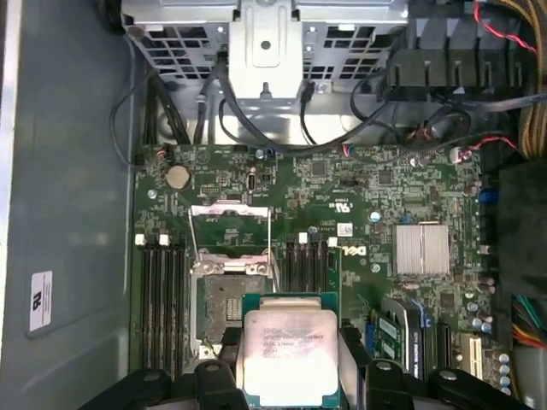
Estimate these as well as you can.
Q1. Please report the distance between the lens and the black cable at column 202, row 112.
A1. 31.9 centimetres

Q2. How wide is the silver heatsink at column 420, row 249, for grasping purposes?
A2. 4.6 centimetres

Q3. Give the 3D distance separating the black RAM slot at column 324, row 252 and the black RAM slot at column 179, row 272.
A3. 12.4 centimetres

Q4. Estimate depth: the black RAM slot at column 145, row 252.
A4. 29.0 centimetres

